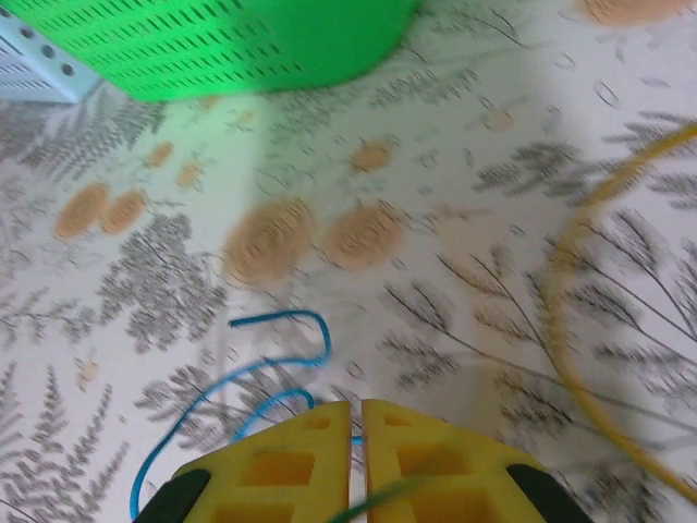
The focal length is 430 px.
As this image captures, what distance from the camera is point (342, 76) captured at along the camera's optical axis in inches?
7.67

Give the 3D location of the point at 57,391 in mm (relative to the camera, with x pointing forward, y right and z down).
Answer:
(175, -123, 54)

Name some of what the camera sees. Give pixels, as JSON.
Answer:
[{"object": "yellowish cord", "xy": [555, 328]}, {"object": "blue cable", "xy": [272, 315]}]

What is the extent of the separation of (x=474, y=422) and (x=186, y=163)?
190 millimetres

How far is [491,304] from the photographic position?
120 mm

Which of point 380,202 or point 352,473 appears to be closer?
point 352,473

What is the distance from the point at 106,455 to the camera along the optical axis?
14.7 cm

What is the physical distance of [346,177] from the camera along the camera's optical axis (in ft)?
0.557

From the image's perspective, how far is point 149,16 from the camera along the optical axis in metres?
0.181

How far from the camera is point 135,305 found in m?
0.182

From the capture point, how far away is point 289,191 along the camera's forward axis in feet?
0.589

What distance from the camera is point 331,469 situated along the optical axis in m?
0.064

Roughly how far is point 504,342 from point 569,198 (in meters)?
0.049

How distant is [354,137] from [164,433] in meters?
0.133

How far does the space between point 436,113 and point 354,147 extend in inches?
1.39

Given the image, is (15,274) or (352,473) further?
(15,274)

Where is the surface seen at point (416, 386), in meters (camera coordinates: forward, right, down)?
(0.117, 0.018, 0.034)

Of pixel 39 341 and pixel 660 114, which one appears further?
pixel 39 341
